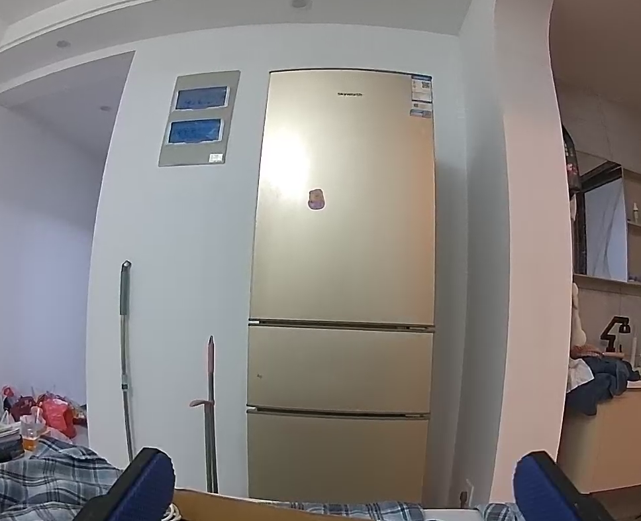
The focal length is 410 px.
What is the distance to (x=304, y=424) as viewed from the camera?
1076 millimetres

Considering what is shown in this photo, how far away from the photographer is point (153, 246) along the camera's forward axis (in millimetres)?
1737

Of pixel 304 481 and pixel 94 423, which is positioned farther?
pixel 94 423

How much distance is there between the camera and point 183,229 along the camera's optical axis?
1.74 metres

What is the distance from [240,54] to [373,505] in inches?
80.37

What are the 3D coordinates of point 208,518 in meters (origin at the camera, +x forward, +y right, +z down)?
(0.365, -0.127, 0.273)

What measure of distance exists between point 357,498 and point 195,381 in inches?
35.41

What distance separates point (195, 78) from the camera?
1.86m

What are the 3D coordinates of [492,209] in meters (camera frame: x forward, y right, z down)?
(1.396, 0.621, -0.203)

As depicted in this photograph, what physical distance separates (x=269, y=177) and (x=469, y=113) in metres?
1.03

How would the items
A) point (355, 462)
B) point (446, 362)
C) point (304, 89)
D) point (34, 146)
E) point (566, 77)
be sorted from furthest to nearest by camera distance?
point (34, 146) > point (566, 77) > point (446, 362) > point (304, 89) > point (355, 462)

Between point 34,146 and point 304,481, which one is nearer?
point 304,481

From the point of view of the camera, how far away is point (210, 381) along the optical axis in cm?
131.5

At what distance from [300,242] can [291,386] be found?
16.12 inches

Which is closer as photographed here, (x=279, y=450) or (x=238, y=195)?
(x=279, y=450)

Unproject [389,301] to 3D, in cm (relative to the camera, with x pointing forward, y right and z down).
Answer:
(112.3, 19.3, 11.4)

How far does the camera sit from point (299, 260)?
1.16 m

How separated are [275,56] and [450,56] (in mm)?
870

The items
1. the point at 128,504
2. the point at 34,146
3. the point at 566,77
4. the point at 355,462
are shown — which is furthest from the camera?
the point at 34,146

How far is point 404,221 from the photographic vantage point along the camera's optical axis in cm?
116.0

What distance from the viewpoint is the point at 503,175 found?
128.6 cm

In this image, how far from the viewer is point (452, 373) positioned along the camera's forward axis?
1.59 m

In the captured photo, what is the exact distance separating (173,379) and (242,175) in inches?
36.80
